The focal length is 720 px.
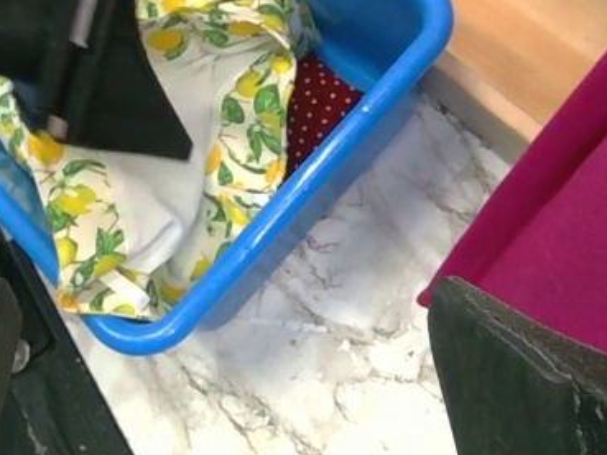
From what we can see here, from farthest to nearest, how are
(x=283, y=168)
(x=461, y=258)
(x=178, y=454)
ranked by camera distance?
(x=178, y=454) > (x=283, y=168) > (x=461, y=258)

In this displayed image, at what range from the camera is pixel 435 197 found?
0.54 m

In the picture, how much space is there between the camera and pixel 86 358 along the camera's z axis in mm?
565

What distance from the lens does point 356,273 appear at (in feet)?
1.76

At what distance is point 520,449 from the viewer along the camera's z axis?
0.340 ft

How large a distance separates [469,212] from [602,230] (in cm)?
31.7

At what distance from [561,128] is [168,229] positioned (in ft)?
0.95

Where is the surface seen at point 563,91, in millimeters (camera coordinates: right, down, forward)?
(191, -101, 539)

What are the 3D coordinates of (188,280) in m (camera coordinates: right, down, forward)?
(-0.081, 0.036, 0.493)

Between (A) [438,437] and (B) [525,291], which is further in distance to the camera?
(A) [438,437]

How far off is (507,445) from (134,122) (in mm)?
310

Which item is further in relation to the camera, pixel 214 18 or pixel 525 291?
pixel 214 18

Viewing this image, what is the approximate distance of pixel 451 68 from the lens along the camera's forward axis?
20.24 inches

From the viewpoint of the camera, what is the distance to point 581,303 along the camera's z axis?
9.32 inches

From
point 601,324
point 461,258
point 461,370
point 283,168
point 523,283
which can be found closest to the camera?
point 461,370

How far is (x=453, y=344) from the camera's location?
0.444ft

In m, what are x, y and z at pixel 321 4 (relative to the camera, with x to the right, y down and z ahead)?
(0.014, -0.176, 0.557)

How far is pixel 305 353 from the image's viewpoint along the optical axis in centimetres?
52.6

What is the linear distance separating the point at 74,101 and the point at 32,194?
0.22 metres

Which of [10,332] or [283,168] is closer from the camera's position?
[10,332]

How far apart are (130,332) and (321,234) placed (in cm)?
18.2

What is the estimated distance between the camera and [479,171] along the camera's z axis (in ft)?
1.77

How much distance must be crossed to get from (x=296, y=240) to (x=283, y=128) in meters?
0.11
